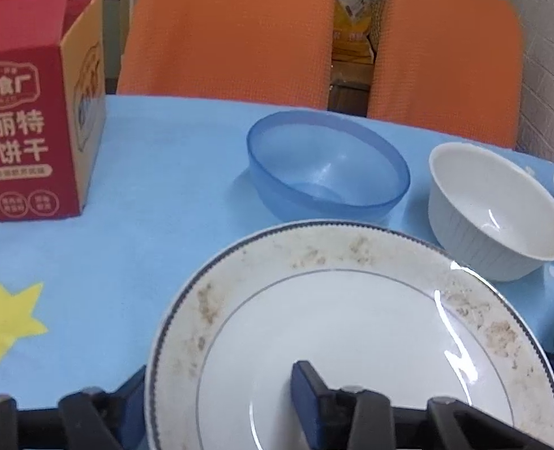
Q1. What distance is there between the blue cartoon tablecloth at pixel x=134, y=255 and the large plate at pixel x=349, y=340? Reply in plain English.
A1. Somewhere around 12.1 cm.

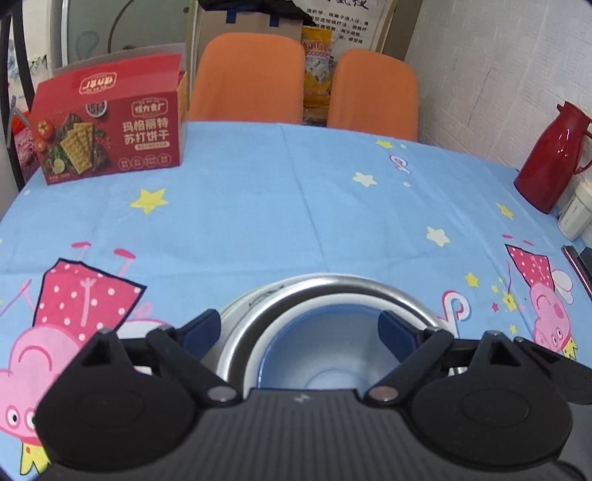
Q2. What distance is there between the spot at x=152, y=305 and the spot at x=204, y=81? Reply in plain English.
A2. Somewhere around 79.5 cm.

